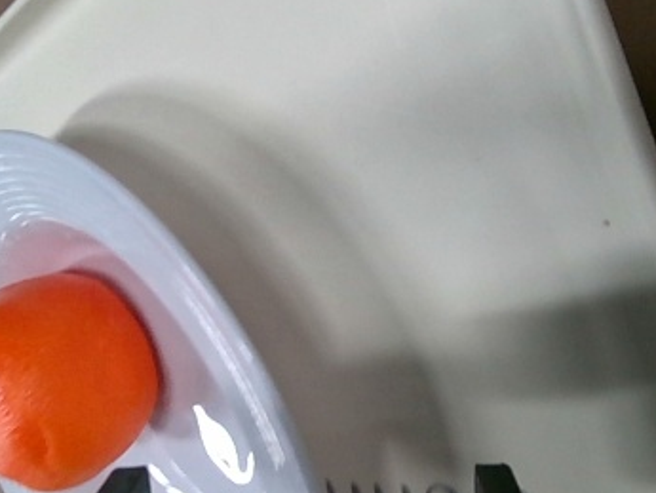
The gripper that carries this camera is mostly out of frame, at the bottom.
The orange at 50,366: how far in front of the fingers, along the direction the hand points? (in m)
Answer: 0.080 metres
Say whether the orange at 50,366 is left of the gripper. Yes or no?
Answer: Yes
